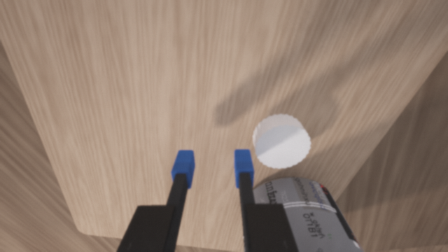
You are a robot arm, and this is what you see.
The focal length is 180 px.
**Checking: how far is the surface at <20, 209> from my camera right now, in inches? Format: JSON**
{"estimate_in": 6.7}

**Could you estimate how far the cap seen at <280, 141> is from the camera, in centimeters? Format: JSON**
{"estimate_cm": 10.8}

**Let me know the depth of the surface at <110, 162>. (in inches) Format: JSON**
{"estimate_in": 5.4}

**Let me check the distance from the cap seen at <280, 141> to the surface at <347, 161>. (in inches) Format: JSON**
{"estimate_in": 2.5}

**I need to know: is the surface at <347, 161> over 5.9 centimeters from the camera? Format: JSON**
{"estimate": true}

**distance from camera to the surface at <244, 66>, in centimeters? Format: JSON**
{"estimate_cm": 10.0}

